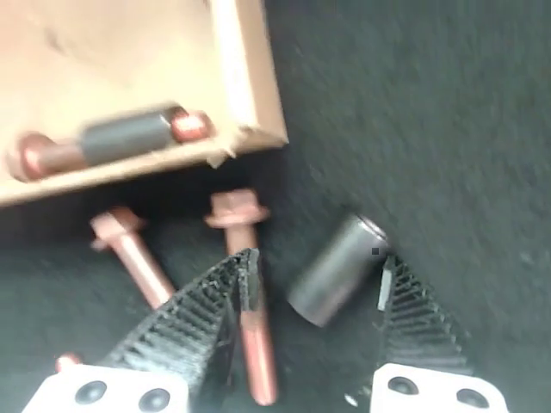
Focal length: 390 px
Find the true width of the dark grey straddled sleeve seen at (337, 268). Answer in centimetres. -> approximately 1.6 centimetres
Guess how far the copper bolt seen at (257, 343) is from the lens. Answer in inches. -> approximately 5.1 inches
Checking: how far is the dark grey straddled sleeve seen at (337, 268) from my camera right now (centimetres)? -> approximately 12.4 centimetres
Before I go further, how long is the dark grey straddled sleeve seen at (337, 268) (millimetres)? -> approximately 38 millimetres
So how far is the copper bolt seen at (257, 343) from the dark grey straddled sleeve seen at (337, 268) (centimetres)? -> approximately 3.7 centimetres
